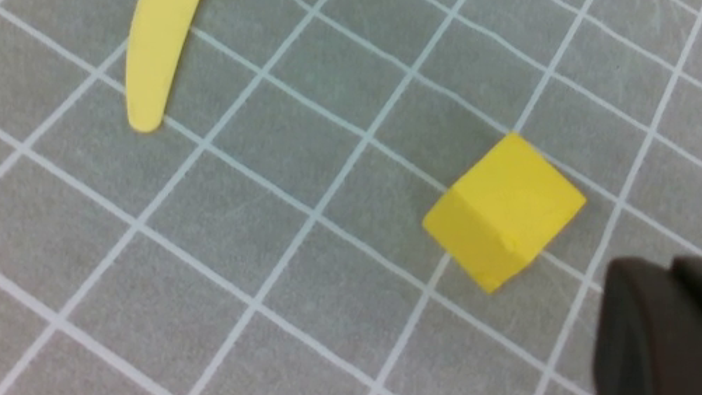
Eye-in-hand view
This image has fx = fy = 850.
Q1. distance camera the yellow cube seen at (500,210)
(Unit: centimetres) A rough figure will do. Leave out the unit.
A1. 28

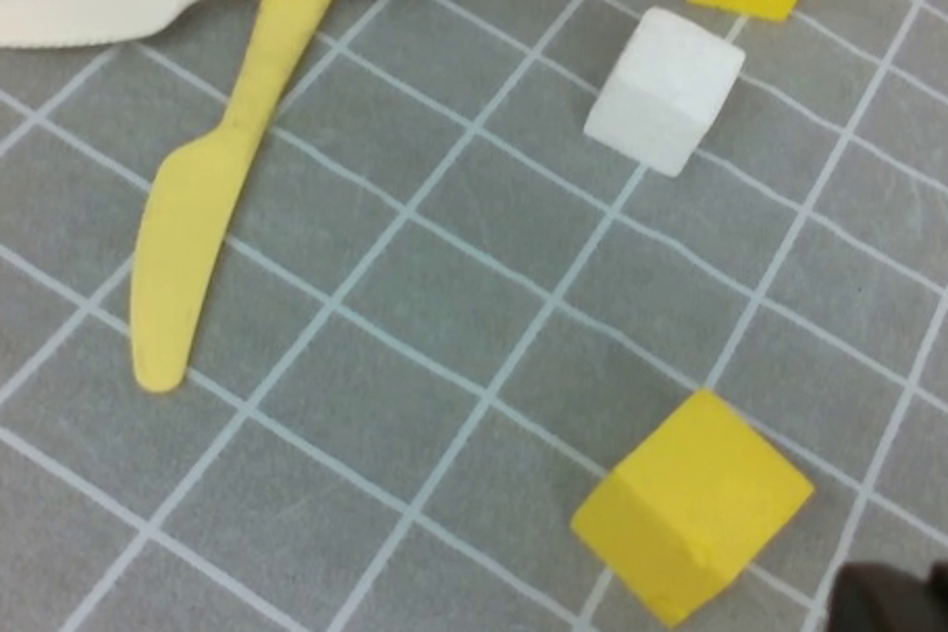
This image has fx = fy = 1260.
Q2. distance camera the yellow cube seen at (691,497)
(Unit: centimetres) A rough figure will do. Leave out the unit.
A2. 28

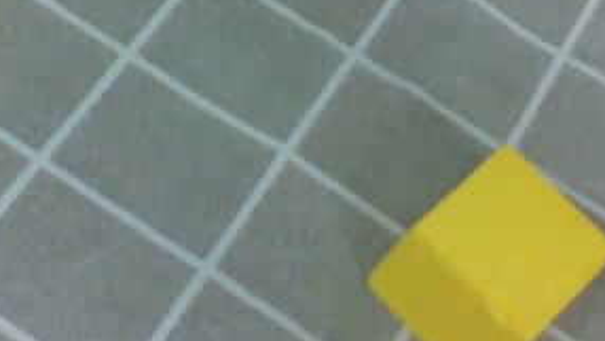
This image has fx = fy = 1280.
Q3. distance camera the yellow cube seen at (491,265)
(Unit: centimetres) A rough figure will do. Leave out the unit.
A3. 28

